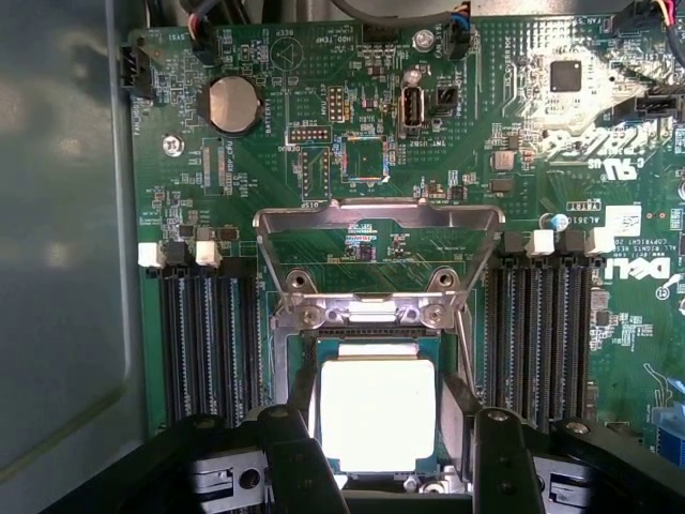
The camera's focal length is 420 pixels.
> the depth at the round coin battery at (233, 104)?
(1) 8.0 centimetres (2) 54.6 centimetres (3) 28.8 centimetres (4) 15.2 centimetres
(4)
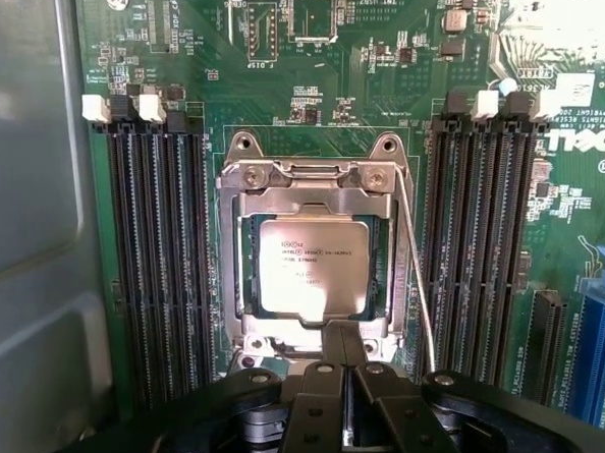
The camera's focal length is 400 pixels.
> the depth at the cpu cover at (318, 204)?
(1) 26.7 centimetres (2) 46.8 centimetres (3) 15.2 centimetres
(3)
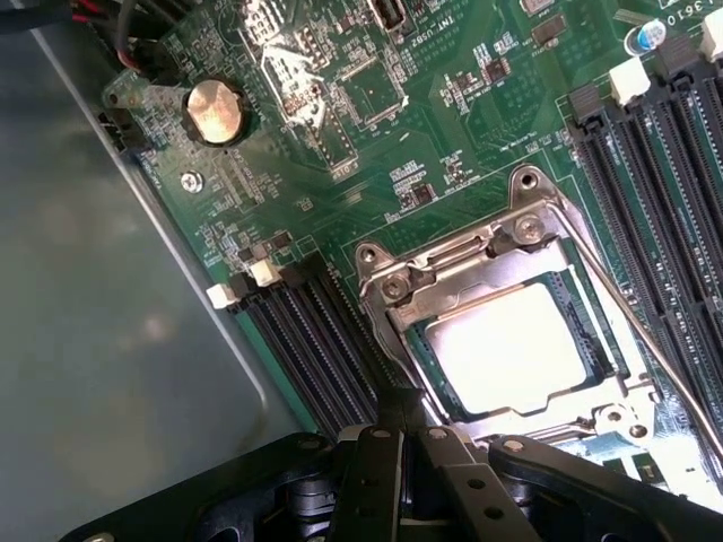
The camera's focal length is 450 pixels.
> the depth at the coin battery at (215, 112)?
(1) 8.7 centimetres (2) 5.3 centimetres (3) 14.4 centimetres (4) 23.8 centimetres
(3)
